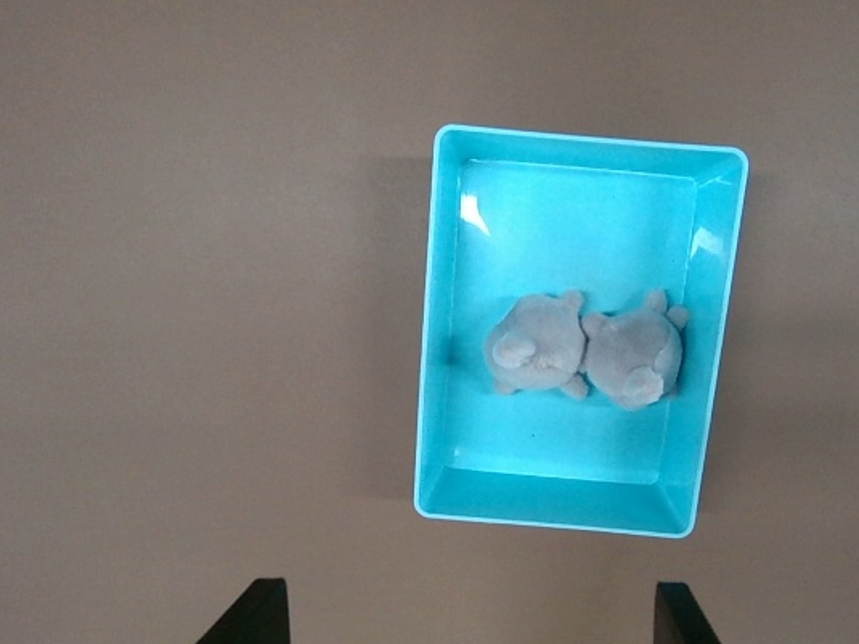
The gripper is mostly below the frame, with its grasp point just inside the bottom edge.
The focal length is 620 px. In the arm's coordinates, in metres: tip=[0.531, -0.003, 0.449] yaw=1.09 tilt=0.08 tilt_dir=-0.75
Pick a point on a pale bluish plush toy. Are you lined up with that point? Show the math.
Pale bluish plush toy: at (535, 347)
Going straight down, the gripper lands at: (508, 380)
Offset right in the image ≈ 0.025 m
Offset up in the image ≈ 0.031 m
Image right, in the arm's axes = (cos(yaw), sin(yaw)) = (cos(1.09), sin(1.09)) = (0.462, 0.887)
Image up, in the arm's axes = (-sin(yaw), cos(yaw)) = (-0.887, 0.462)
Move = offset right × image right + offset up × image up = 0.025 × (0.462, 0.887) + 0.031 × (-0.887, 0.462) = (-0.016, 0.036) m
New position = tip + move = (0.531, -0.003) + (-0.016, 0.036) = (0.515, 0.033) m
Distance to move = √((-0.016)² + 0.036²) = 0.039 m
Lined up (within 0.02 m)? 0.039 ≥ 0.02, so no
